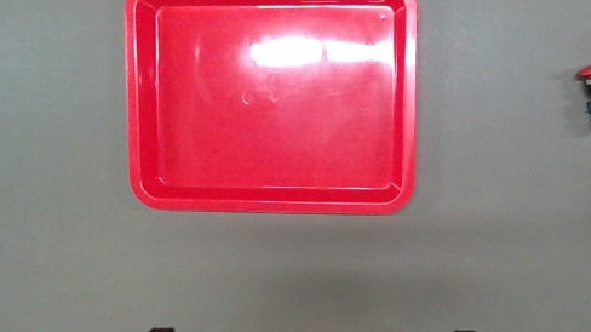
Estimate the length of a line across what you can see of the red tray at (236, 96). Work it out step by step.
Actual span: about 32.8 cm
Edge pixels: (127, 96), (416, 96)
Span in the image = 416 - 127 = 289 px
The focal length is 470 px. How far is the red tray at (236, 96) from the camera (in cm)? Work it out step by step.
Depth = focal length * actual span / span in the image = 470 * 32.8 / 289 = 53.3 cm
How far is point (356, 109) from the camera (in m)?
0.553
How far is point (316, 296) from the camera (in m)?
0.577
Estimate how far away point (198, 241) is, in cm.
57.9
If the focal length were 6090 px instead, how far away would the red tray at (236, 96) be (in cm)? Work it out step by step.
Depth = focal length * actual span / span in the image = 6090 * 32.8 / 289 = 691.2 cm
